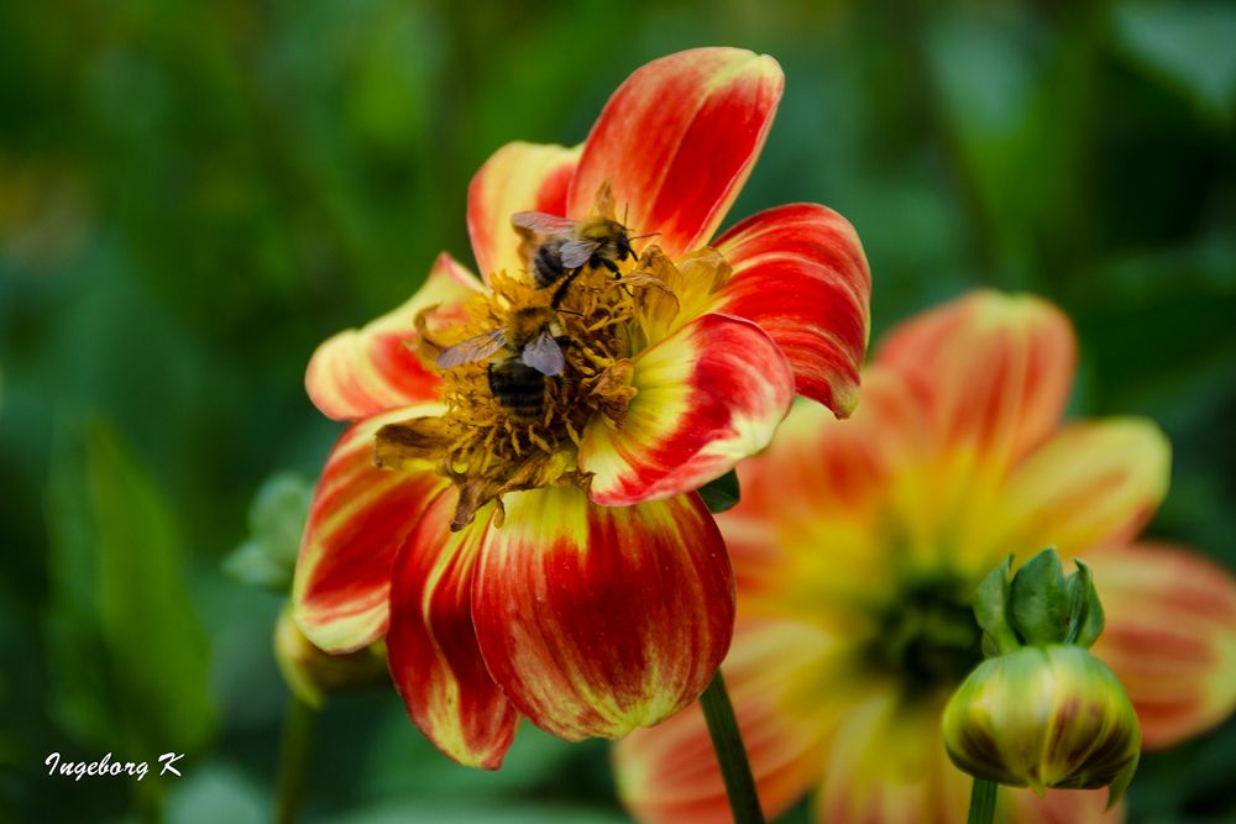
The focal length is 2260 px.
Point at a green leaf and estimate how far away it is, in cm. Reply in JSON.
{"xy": [122, 604], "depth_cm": 34.4}
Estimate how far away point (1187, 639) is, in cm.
30.1
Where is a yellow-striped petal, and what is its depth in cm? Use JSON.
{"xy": [601, 608], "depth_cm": 24.8}
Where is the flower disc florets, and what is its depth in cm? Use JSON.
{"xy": [566, 395], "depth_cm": 26.9}
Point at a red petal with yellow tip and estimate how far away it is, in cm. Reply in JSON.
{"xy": [446, 643], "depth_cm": 26.2}
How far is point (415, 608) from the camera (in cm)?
26.1
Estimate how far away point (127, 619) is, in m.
0.34
